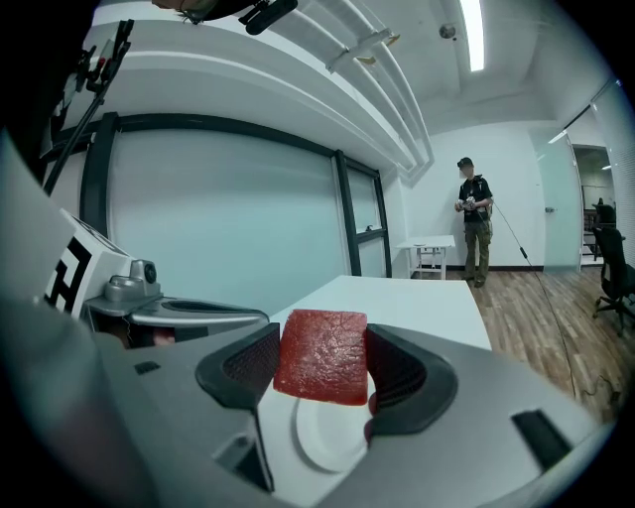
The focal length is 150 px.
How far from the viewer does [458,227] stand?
1.997 metres

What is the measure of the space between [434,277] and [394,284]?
86.84 inches

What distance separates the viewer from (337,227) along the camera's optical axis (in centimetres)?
138.1

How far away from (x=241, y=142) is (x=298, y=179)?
1.542ft

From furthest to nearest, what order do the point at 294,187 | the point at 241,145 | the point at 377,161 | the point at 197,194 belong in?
the point at 377,161
the point at 294,187
the point at 241,145
the point at 197,194

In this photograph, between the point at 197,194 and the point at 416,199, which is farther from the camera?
the point at 416,199

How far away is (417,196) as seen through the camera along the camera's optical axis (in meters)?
2.413

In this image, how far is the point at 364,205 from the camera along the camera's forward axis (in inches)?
68.91

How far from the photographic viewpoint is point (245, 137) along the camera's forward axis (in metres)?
0.763

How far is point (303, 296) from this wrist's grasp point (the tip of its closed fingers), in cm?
104.1

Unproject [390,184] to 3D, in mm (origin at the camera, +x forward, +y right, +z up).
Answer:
(1835, 965, 954)

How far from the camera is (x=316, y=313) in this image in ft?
0.337

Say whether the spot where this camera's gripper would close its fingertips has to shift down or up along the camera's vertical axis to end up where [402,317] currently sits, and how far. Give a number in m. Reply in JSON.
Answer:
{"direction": "down", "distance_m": 0.130}

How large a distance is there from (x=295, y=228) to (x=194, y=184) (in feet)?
2.216

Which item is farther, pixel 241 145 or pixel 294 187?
pixel 294 187

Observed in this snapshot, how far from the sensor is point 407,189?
89.82 inches

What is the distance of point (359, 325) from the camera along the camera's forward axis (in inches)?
3.72

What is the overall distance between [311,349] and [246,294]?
856 millimetres

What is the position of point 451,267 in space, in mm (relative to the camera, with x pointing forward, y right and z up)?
(2212, 2409, -249)

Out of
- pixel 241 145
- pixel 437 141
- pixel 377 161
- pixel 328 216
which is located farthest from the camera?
pixel 437 141

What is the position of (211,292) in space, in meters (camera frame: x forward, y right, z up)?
(0.682, -0.571, -0.204)

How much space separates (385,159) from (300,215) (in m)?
1.323

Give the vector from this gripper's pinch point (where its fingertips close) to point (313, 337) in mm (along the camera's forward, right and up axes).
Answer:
(-11, 2, -5)

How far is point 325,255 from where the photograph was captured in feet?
4.173

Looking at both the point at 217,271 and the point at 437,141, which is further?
the point at 437,141

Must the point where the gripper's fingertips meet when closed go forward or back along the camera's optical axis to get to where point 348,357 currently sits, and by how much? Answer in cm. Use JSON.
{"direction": "back", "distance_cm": 2.2}

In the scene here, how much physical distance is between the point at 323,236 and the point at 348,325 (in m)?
1.176
